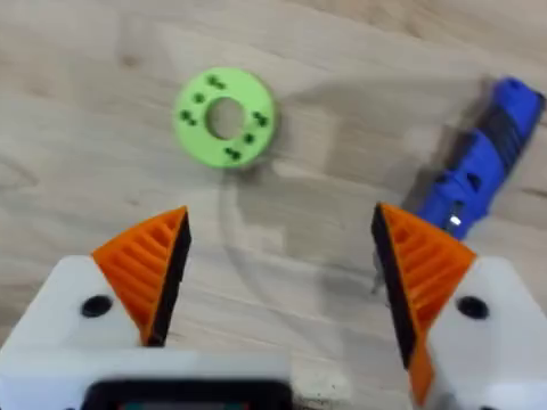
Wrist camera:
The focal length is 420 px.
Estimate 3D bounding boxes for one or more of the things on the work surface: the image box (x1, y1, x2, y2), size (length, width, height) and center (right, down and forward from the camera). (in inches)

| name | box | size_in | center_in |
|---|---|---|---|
| blue utility knife | [417, 77, 546, 240] | [5.3, 1.9, 1.7] | [7.0, -1.6, 14.3] |
| green ring | [173, 67, 277, 169] | [3.4, 3.4, 0.8] | [-1.7, -3.1, 14.8] |

